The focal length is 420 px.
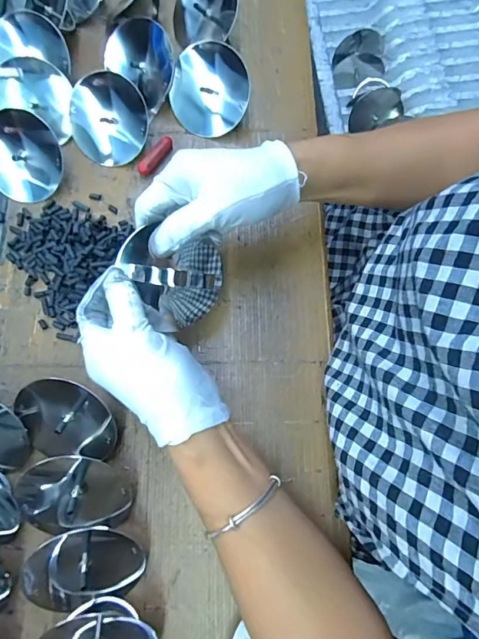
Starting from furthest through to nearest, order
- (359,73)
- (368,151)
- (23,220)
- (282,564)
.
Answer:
1. (359,73)
2. (23,220)
3. (368,151)
4. (282,564)

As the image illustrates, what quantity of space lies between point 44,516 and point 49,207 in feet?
0.918

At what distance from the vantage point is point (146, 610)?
12.80 inches

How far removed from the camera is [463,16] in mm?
712

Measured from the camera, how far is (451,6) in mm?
721

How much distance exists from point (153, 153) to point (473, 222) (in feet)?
1.024

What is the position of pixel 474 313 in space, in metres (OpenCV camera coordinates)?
(0.111, -0.003, 0.202)

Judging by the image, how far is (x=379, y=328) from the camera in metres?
0.293

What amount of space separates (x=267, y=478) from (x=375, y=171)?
247mm

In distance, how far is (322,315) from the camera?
1.276 feet

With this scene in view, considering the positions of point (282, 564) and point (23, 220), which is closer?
point (282, 564)

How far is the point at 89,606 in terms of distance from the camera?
0.313 meters

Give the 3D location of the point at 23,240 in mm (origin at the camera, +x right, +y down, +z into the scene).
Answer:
(-210, -77, 397)

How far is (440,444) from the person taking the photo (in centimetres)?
21.7

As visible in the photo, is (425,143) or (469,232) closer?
(469,232)

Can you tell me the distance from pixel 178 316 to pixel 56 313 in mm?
114

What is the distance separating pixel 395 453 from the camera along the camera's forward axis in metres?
0.252

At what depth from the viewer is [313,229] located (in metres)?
0.408

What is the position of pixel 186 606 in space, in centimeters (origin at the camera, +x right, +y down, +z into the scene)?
(-4.1, 22.0, 32.7)

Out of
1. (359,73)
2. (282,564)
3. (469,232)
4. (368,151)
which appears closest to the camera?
(469,232)

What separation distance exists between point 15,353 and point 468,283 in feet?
1.181

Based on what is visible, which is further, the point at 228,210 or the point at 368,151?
the point at 368,151

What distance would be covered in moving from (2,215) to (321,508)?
1.317 ft
